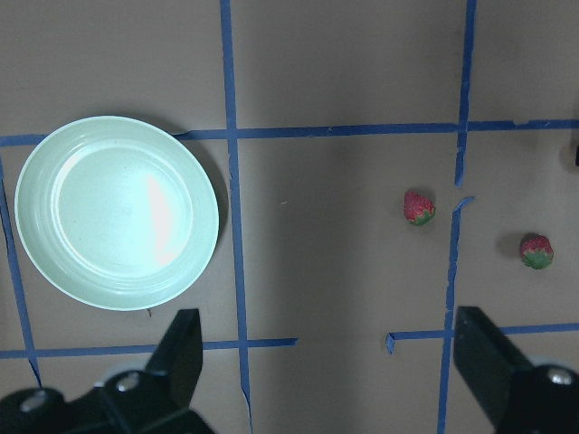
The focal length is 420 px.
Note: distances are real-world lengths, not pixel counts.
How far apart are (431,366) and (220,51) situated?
424 mm

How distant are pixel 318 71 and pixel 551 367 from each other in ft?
1.193

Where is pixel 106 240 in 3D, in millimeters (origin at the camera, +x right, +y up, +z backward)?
(-199, -26, -442)

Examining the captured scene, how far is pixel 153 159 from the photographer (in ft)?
1.390

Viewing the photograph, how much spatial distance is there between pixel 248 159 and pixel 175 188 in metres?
0.080

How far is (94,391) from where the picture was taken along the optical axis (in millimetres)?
99

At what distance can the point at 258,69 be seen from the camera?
1.360ft

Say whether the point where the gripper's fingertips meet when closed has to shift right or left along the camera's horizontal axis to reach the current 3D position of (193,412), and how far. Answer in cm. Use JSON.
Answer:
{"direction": "left", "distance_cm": 3.2}

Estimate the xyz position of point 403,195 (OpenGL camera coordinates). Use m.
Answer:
(0.115, 0.021, -0.453)

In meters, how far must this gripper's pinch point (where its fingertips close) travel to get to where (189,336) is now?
0.053

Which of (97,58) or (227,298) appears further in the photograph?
(227,298)

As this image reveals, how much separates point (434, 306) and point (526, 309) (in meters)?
0.111

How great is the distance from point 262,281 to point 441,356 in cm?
23.2

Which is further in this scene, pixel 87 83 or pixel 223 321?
pixel 223 321

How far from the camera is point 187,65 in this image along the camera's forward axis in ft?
1.346

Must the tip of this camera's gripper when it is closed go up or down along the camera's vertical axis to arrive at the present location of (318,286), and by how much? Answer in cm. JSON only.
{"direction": "down", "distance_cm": 4.0}

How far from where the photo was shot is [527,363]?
11.0 cm

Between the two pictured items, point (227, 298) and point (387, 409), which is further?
point (387, 409)

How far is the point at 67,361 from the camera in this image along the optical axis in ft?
1.574

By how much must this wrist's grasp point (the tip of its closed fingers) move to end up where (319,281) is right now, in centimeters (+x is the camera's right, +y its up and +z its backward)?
(1.4, -3.5, -31.3)

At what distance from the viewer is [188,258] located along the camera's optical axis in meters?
0.444

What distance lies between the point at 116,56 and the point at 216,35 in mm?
98

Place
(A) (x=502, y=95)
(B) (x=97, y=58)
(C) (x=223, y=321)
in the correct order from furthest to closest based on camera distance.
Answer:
1. (C) (x=223, y=321)
2. (A) (x=502, y=95)
3. (B) (x=97, y=58)

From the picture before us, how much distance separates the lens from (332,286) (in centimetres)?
47.4

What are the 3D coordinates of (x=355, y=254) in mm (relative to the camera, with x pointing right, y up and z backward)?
(65, -43, -466)

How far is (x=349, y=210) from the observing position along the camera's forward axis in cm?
45.4

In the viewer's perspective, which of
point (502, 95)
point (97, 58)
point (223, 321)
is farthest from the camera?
point (223, 321)
